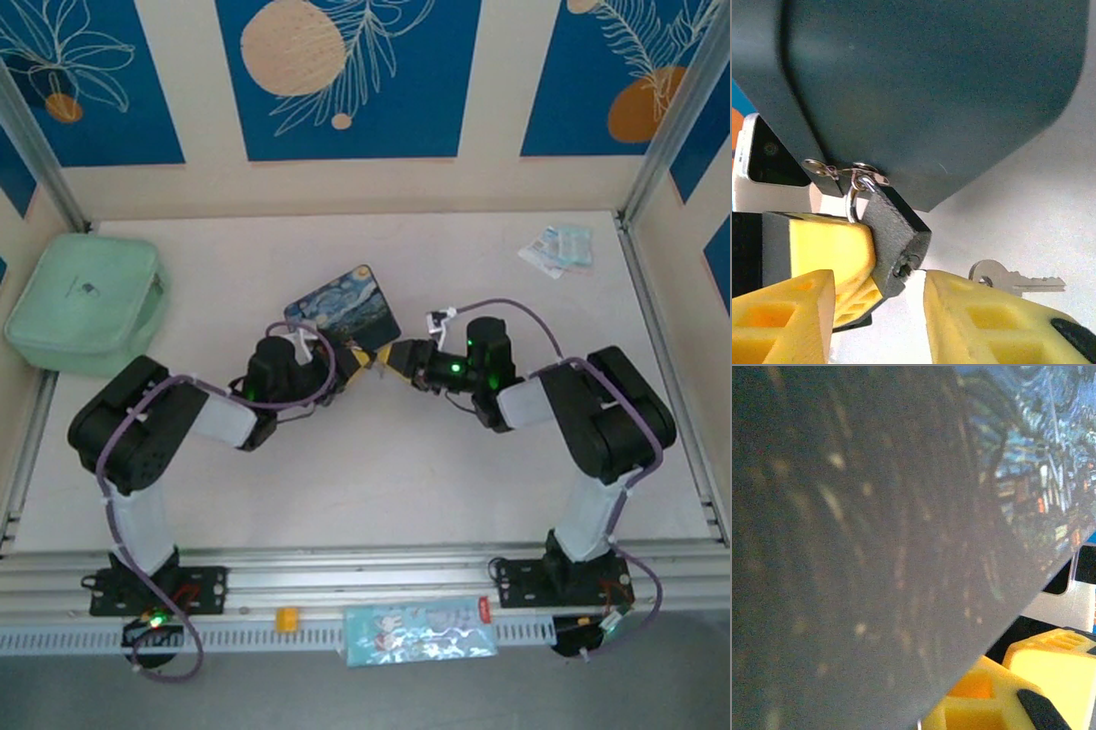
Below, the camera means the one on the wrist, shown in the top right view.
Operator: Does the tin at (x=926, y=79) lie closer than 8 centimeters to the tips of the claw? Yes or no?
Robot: Yes
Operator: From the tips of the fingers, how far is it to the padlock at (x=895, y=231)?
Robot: 2.0 centimeters
